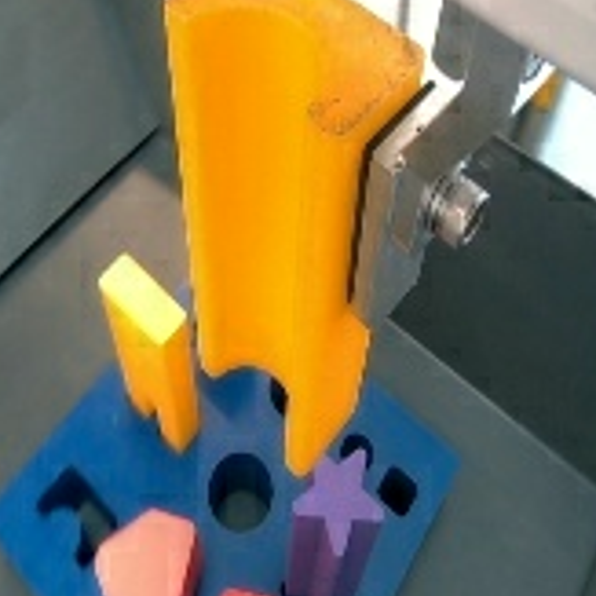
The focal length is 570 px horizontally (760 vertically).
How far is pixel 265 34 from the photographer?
123 millimetres

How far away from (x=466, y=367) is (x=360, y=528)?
0.775 feet

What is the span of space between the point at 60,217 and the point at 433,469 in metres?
0.380

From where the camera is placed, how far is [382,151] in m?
0.107

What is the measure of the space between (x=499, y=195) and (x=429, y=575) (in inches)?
8.31

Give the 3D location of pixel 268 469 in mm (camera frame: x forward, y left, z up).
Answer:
(385, 20, -88)

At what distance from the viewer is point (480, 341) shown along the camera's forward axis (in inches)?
18.27

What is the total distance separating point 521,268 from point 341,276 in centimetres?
33.2

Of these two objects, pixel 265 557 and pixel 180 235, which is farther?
pixel 180 235

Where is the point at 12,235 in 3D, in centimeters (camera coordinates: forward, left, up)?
(50.6, 25.8, 4.2)

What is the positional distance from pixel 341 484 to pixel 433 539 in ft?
0.584

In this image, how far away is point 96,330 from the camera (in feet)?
1.595

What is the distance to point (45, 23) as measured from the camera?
0.532 meters

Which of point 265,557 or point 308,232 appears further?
point 265,557

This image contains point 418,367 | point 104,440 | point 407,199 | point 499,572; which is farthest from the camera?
point 418,367

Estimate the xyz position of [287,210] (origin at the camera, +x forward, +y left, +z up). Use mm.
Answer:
(148, 3, 17)

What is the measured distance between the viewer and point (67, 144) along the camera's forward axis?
541 mm

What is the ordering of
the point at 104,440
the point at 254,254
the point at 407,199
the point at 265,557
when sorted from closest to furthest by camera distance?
1. the point at 407,199
2. the point at 254,254
3. the point at 265,557
4. the point at 104,440

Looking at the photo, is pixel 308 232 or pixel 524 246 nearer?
pixel 308 232

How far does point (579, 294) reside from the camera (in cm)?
40.6

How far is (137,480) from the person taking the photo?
37.5cm

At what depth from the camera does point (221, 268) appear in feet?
0.526

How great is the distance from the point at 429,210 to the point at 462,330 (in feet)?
1.247
